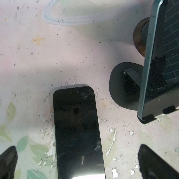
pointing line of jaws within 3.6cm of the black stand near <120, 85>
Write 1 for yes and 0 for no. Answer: 0
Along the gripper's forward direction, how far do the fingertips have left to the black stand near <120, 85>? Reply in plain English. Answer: Counting only the direction the gripper points, the black stand near <120, 85> is ahead of the jaw tips by 5.4in.
